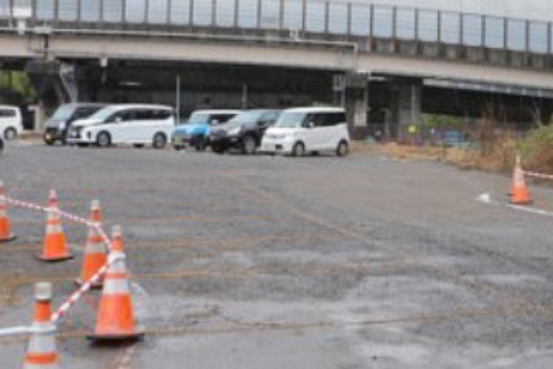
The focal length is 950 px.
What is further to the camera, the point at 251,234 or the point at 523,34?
the point at 523,34

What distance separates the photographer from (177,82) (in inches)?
2899

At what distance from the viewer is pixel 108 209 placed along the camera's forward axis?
16.7m

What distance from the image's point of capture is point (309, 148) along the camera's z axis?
38.5 m

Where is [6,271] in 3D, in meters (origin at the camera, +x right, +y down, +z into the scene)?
(-2.90, 0.92, 10.62)

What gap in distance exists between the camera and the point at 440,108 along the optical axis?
259 ft

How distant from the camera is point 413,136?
177ft

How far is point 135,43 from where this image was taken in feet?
215

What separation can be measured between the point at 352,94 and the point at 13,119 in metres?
27.9

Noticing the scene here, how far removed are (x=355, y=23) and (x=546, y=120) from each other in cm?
1612

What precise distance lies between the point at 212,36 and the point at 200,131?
22.0 m

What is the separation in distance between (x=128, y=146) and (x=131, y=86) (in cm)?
3316

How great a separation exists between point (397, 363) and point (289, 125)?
32076 millimetres

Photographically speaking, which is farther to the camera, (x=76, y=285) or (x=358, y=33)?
(x=358, y=33)

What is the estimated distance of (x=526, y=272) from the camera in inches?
410

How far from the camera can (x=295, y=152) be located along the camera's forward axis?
38.7 m

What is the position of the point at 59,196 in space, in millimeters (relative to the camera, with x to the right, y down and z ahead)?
(-4289, 200, 19245)

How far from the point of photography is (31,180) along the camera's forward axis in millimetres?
23474

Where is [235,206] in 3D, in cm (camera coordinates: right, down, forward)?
(-72, 39, 1737)

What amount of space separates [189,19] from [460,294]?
58761mm

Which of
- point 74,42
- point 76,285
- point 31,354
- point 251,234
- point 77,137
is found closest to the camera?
point 31,354

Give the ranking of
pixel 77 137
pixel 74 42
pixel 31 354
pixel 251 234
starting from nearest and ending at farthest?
pixel 31 354
pixel 251 234
pixel 77 137
pixel 74 42

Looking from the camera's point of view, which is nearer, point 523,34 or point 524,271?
point 524,271
